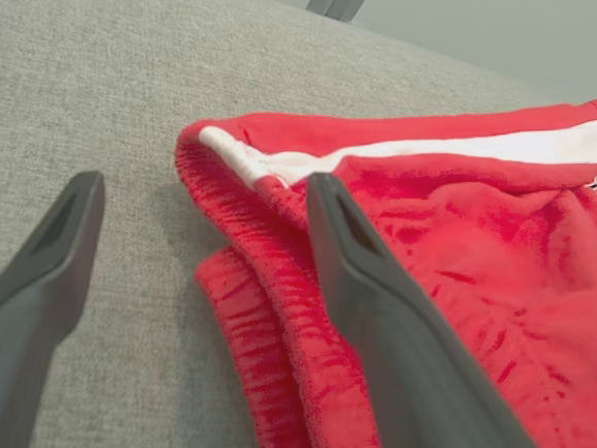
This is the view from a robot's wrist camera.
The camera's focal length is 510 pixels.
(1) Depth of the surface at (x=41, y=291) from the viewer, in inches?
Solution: 2.8 inches.
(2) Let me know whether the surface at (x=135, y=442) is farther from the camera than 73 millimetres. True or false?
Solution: True.
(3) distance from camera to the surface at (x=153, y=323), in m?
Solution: 0.132 metres.
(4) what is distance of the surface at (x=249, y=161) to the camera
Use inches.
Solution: 5.2 inches.
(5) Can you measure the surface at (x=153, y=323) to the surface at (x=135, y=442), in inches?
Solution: 1.1 inches.
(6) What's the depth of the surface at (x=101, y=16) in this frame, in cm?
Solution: 20.7 centimetres.
